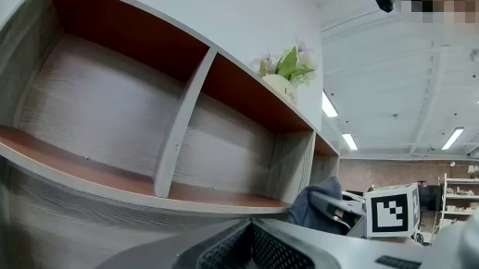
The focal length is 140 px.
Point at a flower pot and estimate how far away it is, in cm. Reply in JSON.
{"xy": [282, 85], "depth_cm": 30.0}
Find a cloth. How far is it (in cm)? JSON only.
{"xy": [304, 213], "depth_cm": 26.8}
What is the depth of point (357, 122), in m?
2.740
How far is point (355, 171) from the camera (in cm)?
401.0
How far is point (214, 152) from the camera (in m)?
0.317
